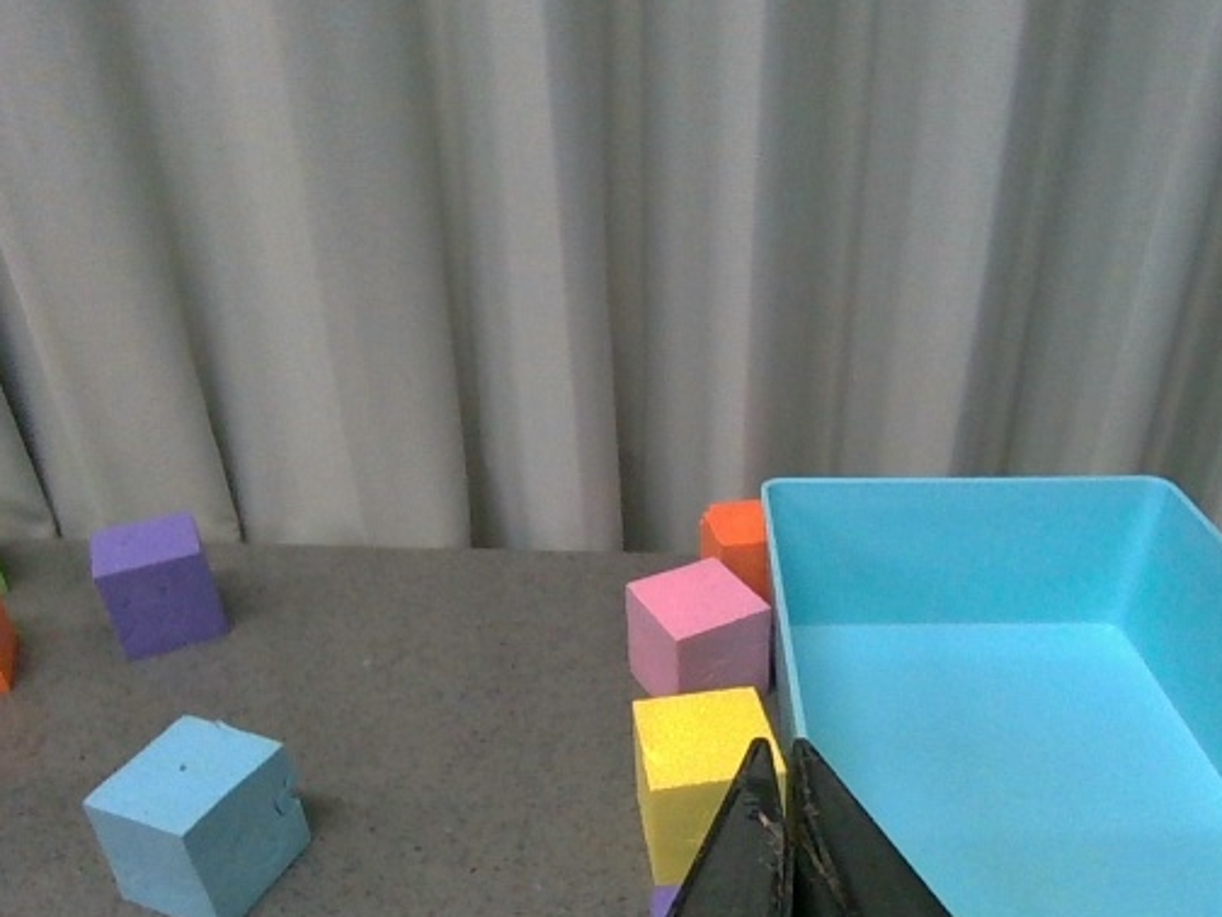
Which way, left or right, should the robot turn its wrist to bring the purple block at column 153, row 578 to the middle of the picture?
Answer: left
If the image were mistakenly rotated 180 degrees, which side of centre would the purple block at column 153, row 578 land on, right or left?
Answer: right
To stretch a string straight from the camera to one object, which needs the shorter string, the plain blue block at column 197, row 821 or the purple block at column 153, row 578?
Answer: the plain blue block
To avoid crossing, the arm entering from the image's right edge should take which object, the plain blue block at column 197, row 821 or the yellow block at column 692, row 736?
Answer: the yellow block
If I want to set a napkin beside the yellow block at column 692, row 736 on the side away from the plain blue block at column 197, row 821, which side of the yellow block at column 692, row 736 is that in the image, right or left?
Answer: right
